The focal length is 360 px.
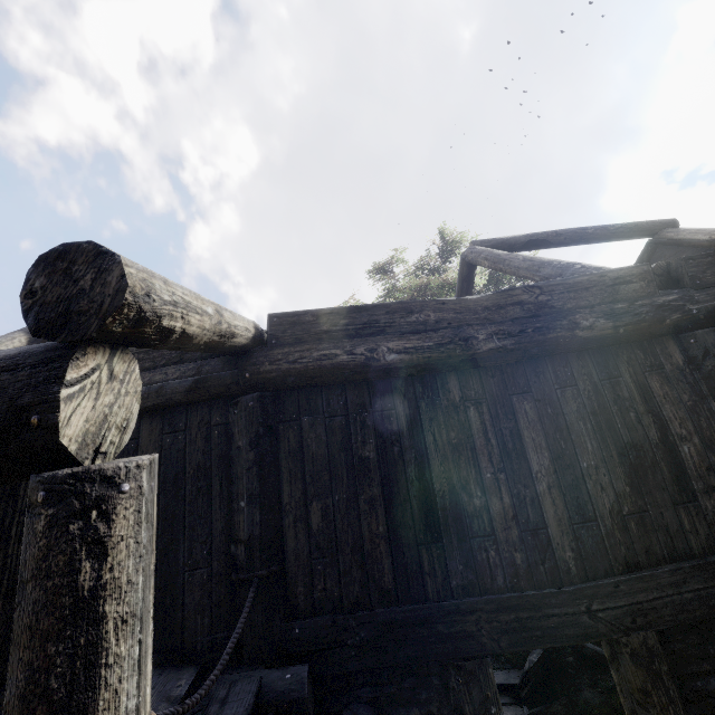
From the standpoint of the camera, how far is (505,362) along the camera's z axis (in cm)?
375

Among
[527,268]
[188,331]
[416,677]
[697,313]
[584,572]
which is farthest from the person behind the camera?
[527,268]

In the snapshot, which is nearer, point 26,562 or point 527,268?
point 26,562

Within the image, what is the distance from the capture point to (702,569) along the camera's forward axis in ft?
10.2

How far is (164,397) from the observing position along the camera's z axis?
138 inches

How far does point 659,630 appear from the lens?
3.04m

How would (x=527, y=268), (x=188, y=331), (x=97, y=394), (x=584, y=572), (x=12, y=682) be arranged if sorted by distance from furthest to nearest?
(x=527, y=268)
(x=584, y=572)
(x=188, y=331)
(x=97, y=394)
(x=12, y=682)

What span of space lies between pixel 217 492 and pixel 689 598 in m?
4.25

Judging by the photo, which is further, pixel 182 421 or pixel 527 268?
pixel 527 268

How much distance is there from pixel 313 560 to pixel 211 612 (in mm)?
964

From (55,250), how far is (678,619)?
4.98 m

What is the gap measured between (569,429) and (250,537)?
3.19 metres

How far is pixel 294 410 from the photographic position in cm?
358

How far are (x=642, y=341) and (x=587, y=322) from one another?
2.19 feet

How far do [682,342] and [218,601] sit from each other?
5235 millimetres

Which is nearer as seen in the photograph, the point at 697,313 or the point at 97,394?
the point at 97,394

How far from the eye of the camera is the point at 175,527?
329 centimetres

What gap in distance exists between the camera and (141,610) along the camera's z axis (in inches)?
52.0

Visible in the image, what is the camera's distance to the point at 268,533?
10.5 ft

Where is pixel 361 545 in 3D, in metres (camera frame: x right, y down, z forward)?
(0.04, 1.71, 3.24)

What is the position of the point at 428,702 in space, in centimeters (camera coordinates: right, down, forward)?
(58, 281, 292)

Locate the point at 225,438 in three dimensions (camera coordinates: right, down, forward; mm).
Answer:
(-1296, 793, 3500)

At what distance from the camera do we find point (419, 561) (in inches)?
126
